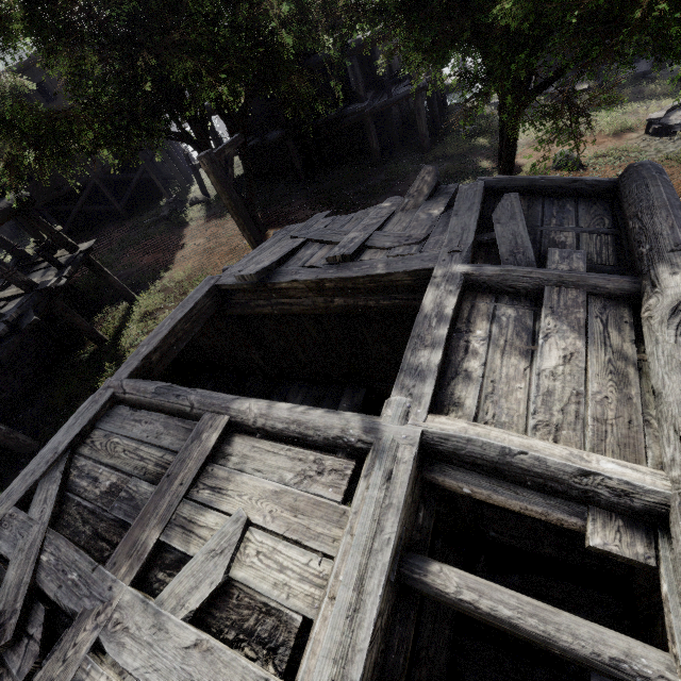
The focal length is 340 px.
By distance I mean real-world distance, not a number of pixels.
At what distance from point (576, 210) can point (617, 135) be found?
38.3 feet

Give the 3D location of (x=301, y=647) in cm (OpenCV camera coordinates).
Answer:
(-54, 429, 476)

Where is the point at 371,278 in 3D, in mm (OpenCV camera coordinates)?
(448, -889, 4863)

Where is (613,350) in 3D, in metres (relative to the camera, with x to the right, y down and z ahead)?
(2.60, 0.10, 3.24)

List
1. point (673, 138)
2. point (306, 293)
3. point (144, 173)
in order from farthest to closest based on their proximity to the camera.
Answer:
point (144, 173) > point (673, 138) > point (306, 293)

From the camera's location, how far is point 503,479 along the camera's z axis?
9.06ft

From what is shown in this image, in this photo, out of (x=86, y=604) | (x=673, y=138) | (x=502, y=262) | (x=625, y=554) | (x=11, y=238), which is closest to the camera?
(x=625, y=554)

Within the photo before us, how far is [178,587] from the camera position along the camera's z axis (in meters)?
2.78

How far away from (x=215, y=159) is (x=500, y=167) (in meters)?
8.05

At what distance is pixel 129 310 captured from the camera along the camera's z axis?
14133 mm

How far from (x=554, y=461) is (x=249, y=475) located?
2.69 meters

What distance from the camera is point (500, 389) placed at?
326cm

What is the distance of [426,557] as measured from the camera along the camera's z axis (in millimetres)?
2617

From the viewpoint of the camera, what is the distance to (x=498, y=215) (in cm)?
466

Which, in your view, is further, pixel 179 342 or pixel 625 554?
pixel 179 342

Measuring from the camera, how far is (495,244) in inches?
179

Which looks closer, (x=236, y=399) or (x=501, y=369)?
(x=501, y=369)

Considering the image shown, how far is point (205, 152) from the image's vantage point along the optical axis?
24.7 feet

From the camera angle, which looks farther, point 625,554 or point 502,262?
point 502,262

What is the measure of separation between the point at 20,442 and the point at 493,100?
24933 millimetres

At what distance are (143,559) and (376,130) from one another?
20.8 metres

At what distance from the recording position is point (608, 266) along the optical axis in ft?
13.1

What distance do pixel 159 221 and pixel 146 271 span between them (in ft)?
22.9
